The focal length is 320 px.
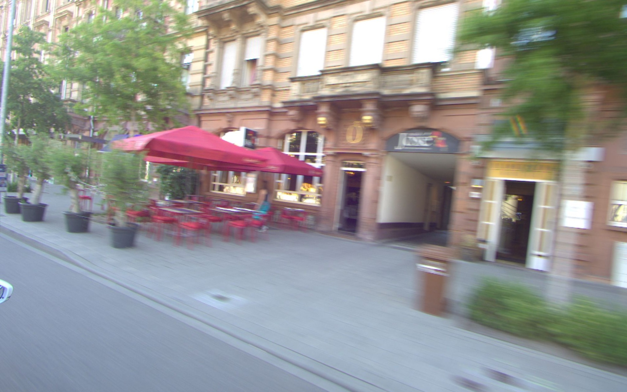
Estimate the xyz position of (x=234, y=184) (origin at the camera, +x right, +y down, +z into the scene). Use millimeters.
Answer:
(-4334, -1080, 17493)

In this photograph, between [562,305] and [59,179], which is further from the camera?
[59,179]

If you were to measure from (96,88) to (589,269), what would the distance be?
47.1 ft

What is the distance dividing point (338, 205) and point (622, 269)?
26.4 ft

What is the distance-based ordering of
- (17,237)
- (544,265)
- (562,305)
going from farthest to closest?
(544,265)
(17,237)
(562,305)

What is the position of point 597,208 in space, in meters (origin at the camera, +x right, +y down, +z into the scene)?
(7.11, 0.10, 8.12)

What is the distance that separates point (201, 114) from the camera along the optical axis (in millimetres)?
15105

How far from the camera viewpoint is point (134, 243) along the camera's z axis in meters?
6.49

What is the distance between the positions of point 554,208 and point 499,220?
1.80 meters

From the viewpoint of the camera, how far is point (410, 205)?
49.7 feet

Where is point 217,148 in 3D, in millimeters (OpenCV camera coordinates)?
(-2292, -1272, 7619)

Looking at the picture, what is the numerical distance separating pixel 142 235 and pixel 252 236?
288 cm

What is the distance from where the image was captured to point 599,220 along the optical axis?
808 cm

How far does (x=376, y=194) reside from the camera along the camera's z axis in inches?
432

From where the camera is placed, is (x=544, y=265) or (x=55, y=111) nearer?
(x=544, y=265)

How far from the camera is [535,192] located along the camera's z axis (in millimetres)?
10614

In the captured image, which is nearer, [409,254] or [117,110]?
[409,254]

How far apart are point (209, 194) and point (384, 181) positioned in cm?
800

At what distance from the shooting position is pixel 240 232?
30.7 ft

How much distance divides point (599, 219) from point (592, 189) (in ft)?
2.39

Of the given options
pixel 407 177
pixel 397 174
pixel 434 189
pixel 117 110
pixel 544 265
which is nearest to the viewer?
pixel 544 265

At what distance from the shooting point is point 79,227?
7.22 meters

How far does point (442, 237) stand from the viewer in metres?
16.7
